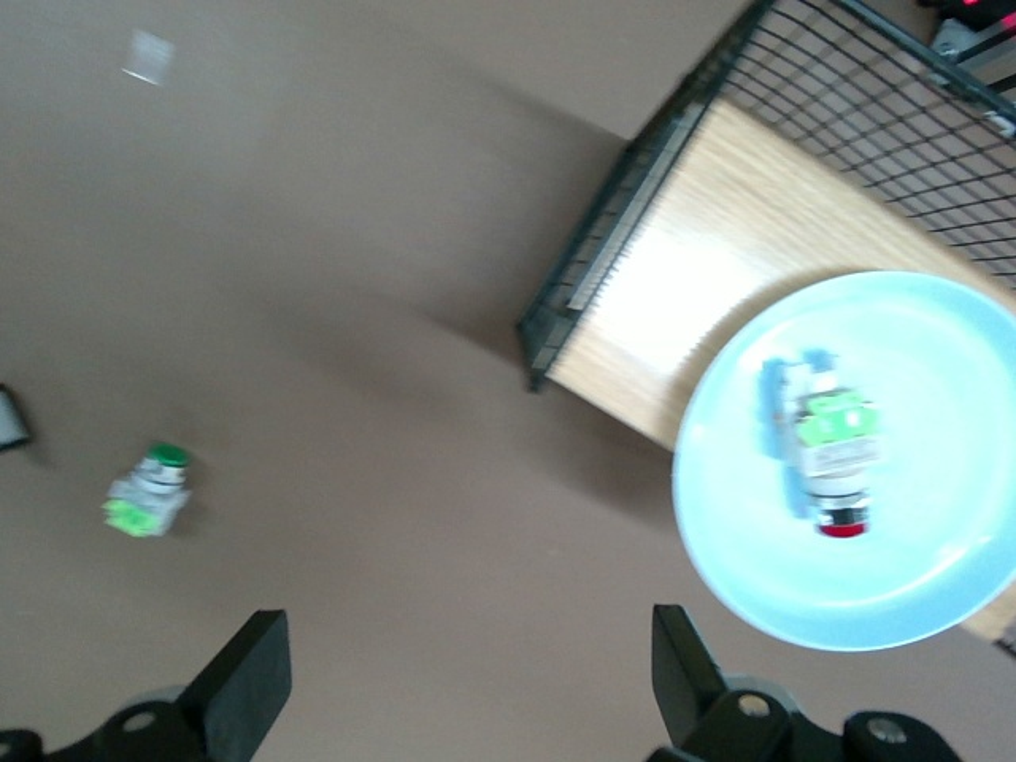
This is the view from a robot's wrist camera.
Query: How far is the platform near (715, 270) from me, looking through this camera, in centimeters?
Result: The camera is 28.8 centimeters from the platform near (715, 270).
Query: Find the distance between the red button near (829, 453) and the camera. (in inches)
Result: The camera is 10.7 inches from the red button near (829, 453).
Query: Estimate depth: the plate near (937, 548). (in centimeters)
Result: Approximately 31.0 centimeters.
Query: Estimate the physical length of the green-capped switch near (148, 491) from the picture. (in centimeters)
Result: It's 7.0 centimeters long.
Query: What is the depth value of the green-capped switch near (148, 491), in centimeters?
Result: It's 44.5 centimeters away.
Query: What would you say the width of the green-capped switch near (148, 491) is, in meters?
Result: Maybe 0.045 meters.
